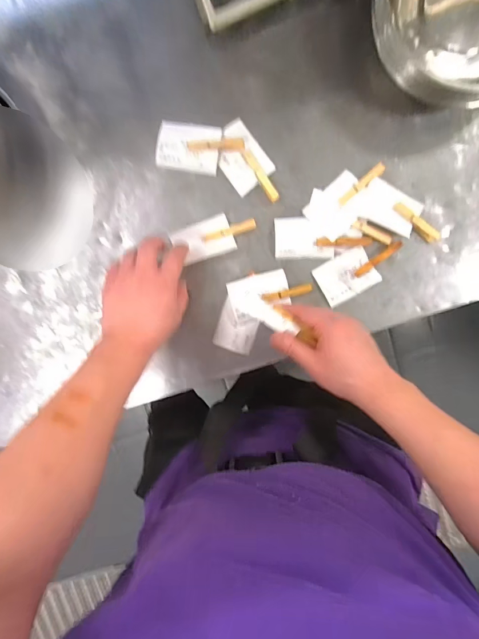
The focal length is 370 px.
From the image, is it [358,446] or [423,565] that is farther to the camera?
[358,446]

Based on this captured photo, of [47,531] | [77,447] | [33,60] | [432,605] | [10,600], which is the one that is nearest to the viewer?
[432,605]

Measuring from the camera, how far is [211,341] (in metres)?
0.515

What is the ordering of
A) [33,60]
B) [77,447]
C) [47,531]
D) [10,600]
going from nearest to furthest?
[10,600] → [47,531] → [77,447] → [33,60]

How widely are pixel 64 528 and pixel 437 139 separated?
58.7 cm

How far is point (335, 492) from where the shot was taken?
31.4cm

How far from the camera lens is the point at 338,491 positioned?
31.7cm

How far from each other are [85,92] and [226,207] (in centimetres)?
22.7

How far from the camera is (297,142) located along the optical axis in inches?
18.88

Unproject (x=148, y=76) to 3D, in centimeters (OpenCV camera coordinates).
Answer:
(-11.4, -30.6, 47.1)

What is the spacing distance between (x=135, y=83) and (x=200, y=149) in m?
0.120

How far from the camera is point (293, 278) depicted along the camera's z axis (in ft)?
1.639

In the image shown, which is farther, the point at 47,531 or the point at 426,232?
the point at 426,232

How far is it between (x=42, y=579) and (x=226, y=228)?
1.291 feet

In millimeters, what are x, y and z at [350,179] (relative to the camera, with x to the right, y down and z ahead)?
(143, -181, 482)

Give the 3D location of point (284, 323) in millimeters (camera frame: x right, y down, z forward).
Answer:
(51, 5, 418)

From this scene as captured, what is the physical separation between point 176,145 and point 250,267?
178 millimetres

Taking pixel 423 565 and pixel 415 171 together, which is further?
pixel 415 171

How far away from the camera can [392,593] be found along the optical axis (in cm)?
21.6

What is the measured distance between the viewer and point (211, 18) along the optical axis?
431 mm

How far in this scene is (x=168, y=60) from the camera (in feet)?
1.531

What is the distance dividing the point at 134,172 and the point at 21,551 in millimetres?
418

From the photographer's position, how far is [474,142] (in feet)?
1.580
